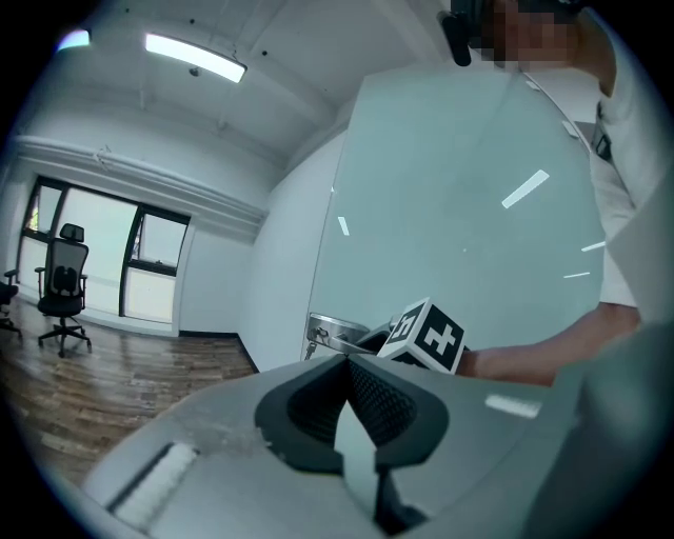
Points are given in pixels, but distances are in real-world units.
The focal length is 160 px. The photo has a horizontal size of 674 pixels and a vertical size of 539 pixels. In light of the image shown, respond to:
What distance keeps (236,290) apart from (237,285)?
0.065 m

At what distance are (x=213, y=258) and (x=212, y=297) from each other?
21.64 inches

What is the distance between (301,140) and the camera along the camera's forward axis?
79.13 inches

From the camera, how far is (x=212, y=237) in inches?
72.52

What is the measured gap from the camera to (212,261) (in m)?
1.870

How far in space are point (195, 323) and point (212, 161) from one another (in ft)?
7.483

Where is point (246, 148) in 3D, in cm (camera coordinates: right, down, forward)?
(-145.9, -193.0, 192.9)

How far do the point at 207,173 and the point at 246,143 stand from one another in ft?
2.690

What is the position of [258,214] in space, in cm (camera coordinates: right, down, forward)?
(-115.9, -81.8, 205.9)

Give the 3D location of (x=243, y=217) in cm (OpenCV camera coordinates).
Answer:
(-142.9, -80.6, 209.8)

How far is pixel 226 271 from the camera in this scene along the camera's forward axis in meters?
2.022

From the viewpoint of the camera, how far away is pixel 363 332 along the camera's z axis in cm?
38.1

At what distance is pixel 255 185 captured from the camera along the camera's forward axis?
211.1 centimetres

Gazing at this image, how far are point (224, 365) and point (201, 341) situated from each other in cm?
66.1

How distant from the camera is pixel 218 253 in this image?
1.923 metres

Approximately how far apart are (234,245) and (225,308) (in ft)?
3.089

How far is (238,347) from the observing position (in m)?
1.906

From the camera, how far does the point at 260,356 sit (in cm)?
143.9
